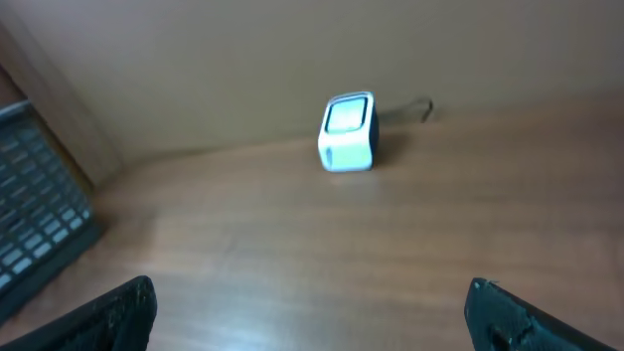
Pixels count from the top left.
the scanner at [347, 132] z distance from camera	52.8 centimeters
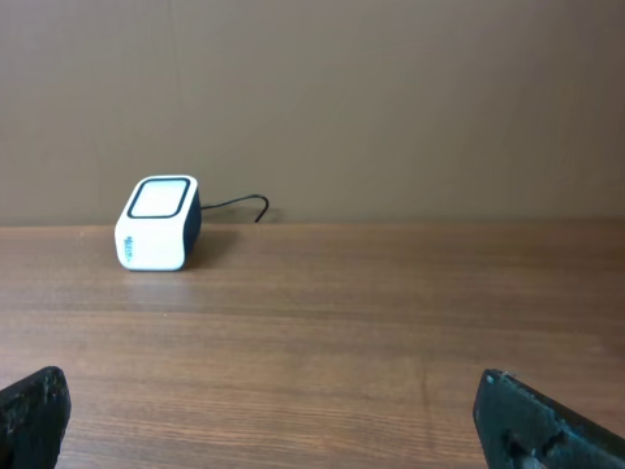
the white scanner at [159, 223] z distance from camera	50.1 centimeters
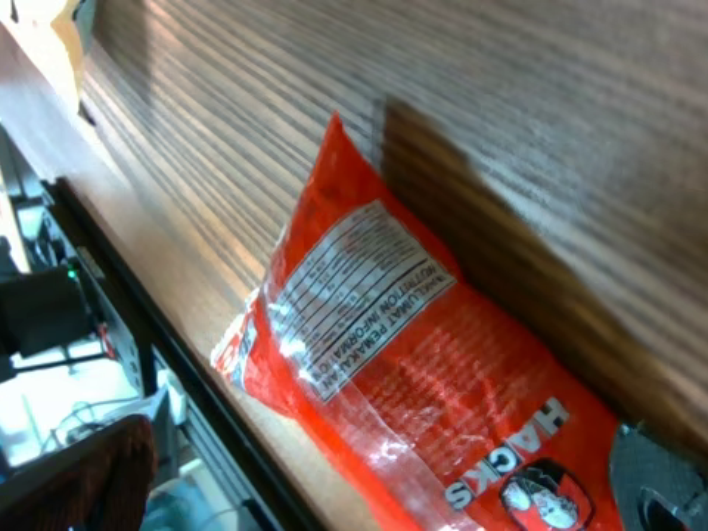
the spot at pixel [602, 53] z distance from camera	8.8 centimeters
